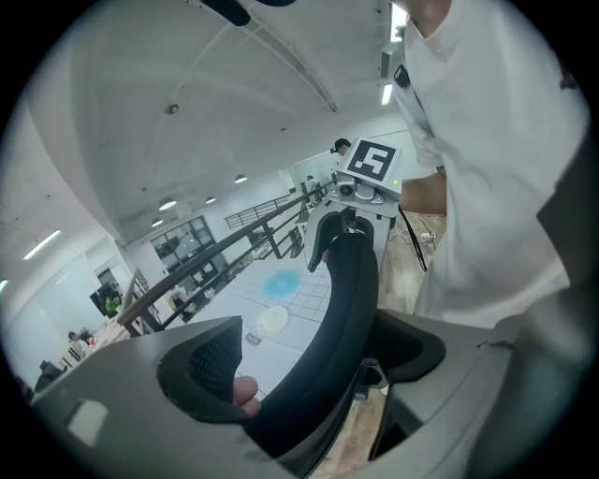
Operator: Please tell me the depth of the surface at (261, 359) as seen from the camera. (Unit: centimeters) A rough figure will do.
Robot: 42 centimeters.
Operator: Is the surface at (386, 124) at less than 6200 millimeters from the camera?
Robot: Yes.
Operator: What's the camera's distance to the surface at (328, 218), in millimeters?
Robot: 200 millimeters.
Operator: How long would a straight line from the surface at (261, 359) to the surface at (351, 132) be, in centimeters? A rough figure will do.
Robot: 599 centimeters.
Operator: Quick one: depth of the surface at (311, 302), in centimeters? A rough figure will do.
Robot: 61 centimeters.
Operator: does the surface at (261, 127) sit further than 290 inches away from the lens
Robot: No.
